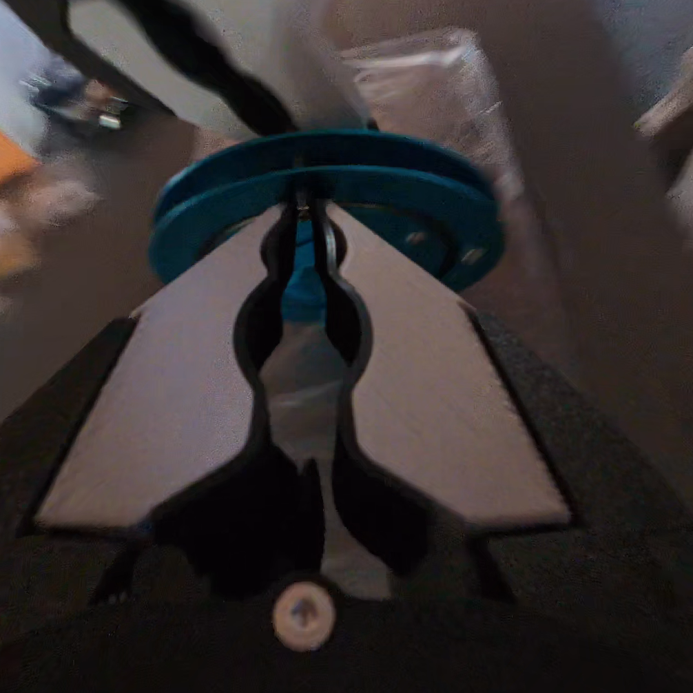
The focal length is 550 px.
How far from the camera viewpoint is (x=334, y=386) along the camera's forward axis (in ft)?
0.792

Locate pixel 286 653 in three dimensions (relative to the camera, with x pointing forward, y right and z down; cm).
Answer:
(5.5, -0.6, 2.7)

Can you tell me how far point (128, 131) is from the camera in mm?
342

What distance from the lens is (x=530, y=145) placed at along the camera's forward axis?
10.36 inches

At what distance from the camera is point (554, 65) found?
278mm

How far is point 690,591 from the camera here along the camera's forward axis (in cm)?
6.5

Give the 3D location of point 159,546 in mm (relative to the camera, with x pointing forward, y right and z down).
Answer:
(64, -21, 21)

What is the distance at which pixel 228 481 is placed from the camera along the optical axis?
71 millimetres

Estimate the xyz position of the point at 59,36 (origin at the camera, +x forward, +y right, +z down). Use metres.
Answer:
(0.153, -0.090, -0.097)

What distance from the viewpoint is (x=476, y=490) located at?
7.2 centimetres

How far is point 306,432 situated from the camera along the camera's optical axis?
237 mm

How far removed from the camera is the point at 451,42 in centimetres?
30.2
